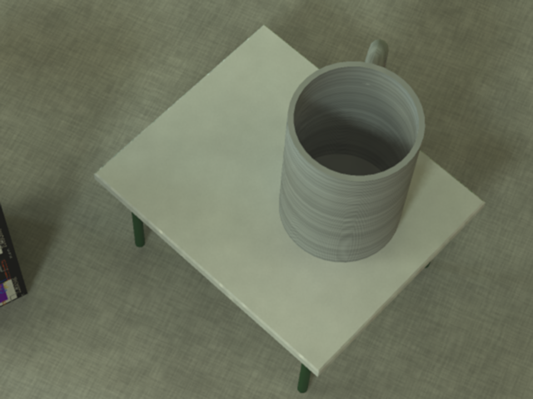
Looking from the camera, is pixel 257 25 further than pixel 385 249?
Yes

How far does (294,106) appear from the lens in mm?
698

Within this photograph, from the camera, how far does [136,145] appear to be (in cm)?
79.7

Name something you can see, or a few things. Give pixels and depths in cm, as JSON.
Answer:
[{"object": "mug", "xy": [351, 140], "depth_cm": 77.9}]

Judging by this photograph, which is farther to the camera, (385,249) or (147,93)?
(147,93)

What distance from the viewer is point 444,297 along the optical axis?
0.860 metres

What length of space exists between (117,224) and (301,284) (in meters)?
0.161

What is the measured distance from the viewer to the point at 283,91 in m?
0.816

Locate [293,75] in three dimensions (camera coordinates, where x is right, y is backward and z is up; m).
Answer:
(0.016, -0.821, 0.073)

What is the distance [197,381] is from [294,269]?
4.33 inches

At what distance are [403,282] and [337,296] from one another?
3.7cm

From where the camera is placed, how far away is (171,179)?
2.584 ft

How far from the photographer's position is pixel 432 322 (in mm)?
852

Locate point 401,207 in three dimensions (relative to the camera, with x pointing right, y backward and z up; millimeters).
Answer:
(72, -747, -4)

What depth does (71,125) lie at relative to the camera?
90.4cm

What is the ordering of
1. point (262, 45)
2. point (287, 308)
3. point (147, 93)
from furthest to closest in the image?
point (147, 93) > point (262, 45) > point (287, 308)

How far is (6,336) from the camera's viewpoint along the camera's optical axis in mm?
838

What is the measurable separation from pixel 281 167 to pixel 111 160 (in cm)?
9.6
